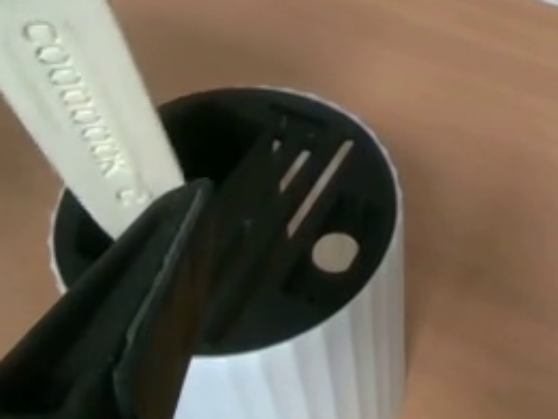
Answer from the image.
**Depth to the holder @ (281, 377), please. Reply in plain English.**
Maybe 11.7 in.

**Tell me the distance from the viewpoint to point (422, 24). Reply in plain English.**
It's roughly 27.5 in from the lens.

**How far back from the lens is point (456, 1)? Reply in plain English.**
27.5 in.

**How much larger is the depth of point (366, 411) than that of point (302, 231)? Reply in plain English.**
It's 2.5 in farther away.

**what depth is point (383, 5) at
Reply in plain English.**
Somewhere near 28.5 in.

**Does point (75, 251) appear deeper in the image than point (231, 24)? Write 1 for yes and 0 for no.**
0

